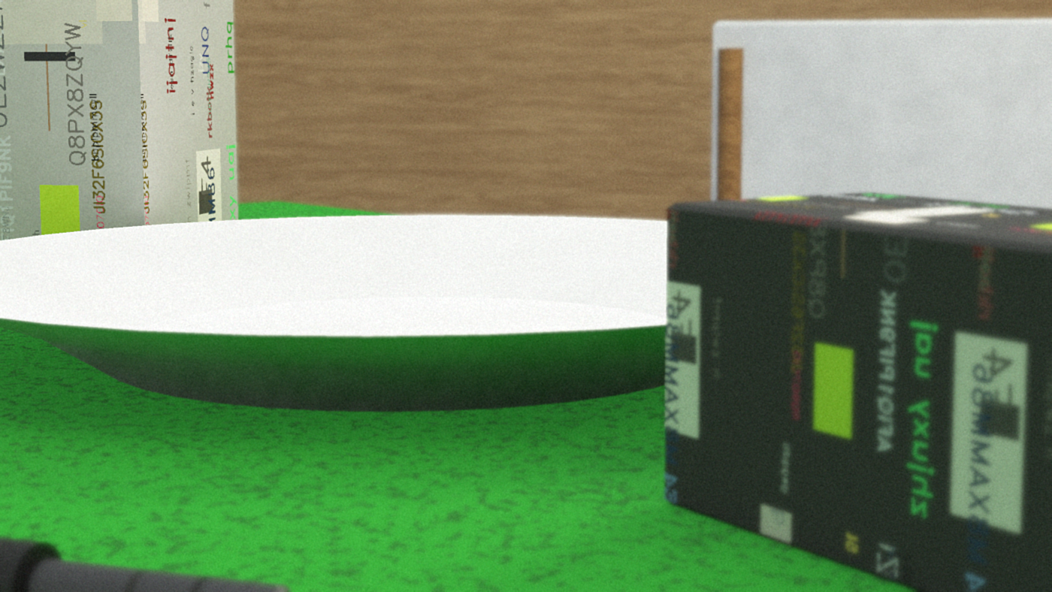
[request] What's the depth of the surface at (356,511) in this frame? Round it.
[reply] ~24 centimeters
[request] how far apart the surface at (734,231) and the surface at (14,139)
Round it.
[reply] ~28 centimeters
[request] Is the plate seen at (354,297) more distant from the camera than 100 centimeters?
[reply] no
